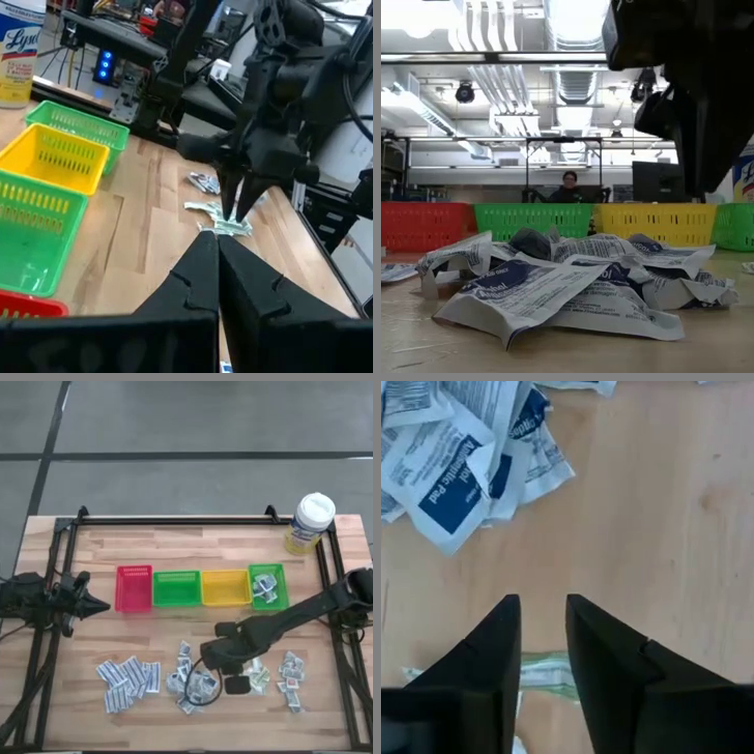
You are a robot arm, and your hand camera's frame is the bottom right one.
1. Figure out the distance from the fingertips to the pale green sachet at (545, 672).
66 mm
